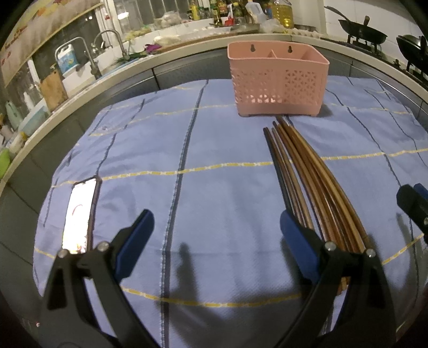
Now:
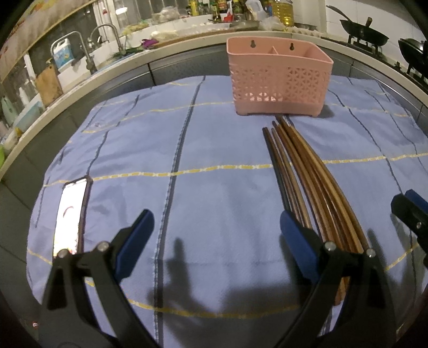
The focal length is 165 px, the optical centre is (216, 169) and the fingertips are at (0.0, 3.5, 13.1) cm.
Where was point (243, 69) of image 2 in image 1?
[243, 73]
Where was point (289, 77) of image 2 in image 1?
[287, 79]
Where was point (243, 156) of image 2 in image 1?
[245, 155]
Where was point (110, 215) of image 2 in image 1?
[119, 212]
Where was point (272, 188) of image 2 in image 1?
[273, 184]
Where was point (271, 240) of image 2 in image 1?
[273, 232]
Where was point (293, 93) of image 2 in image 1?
[292, 95]
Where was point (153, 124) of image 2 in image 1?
[159, 127]
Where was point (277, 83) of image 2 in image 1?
[276, 85]
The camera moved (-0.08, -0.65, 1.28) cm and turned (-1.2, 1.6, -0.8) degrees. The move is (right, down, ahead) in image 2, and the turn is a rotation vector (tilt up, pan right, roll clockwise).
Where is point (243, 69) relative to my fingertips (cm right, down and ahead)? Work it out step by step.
In image 1: (243, 73)
Lens distortion: too large to triangulate
Estimated depth ≈ 19.6 cm
Right of the camera ≈ 3.7 cm
Down from the camera ≈ -13.7 cm
From the fingertips = (right, down, depth) − fingertips = (3.7, -13.7, 19.6) − (0.0, 3.5, 13.1) = (3.7, -17.2, 6.5) cm
Between the fingers? no
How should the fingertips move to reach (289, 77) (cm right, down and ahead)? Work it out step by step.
In image 1: (287, 79)
Lens distortion: too large to triangulate
Estimated depth ≈ 19.4 cm
Right of the camera ≈ 10.5 cm
Down from the camera ≈ -13.3 cm
From the fingertips = (right, down, depth) − fingertips = (10.5, -13.3, 19.4) − (0.0, 3.5, 13.1) = (10.5, -16.8, 6.3) cm
Between the fingers? no
